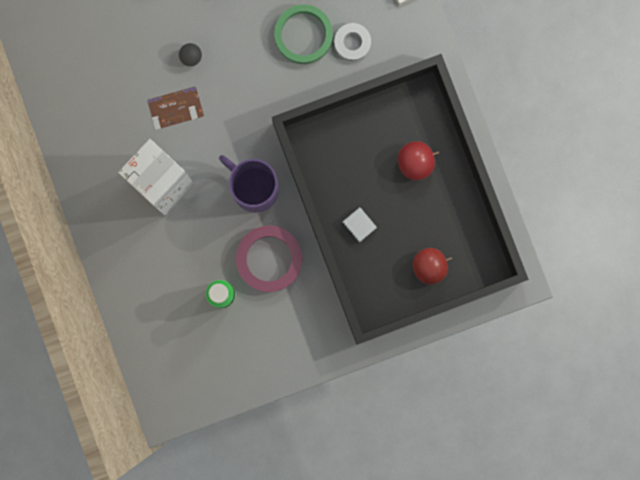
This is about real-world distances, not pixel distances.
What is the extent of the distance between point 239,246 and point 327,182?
18.5 centimetres

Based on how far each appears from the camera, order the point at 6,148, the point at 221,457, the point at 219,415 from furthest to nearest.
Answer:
the point at 221,457
the point at 219,415
the point at 6,148

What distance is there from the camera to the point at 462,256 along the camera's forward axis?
8.413 feet

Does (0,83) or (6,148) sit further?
(0,83)

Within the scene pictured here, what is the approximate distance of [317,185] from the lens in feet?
8.432

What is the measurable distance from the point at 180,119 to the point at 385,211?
380 millimetres

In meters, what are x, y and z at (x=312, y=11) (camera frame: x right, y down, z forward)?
(-0.013, -0.386, 2.568)

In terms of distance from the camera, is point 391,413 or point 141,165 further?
point 391,413

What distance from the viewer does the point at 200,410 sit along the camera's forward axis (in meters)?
2.547

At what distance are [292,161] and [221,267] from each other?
0.728 ft

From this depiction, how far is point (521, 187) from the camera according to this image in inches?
130.85

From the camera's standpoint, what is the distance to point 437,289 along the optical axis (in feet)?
8.400

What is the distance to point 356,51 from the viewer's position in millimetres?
2569

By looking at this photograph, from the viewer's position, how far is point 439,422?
129.50 inches

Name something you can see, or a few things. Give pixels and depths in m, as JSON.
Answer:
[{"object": "card", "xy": [175, 108], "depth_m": 2.579}, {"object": "box", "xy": [157, 177], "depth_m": 2.364}]

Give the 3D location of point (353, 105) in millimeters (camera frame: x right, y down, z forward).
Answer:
(57, -228, 2579)

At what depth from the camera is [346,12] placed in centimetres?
259.3

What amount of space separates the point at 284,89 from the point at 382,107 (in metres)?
0.169
